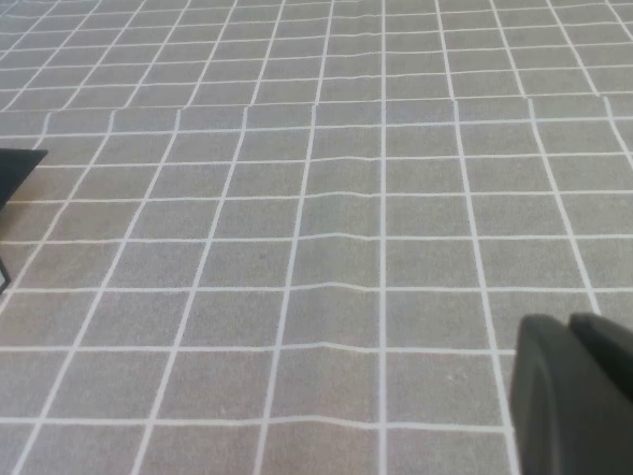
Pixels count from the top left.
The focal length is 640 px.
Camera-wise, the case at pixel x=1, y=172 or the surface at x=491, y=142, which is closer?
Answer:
the case at pixel x=1, y=172
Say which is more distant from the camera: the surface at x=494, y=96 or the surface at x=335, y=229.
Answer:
the surface at x=494, y=96
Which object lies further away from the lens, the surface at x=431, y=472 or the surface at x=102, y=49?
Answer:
the surface at x=102, y=49
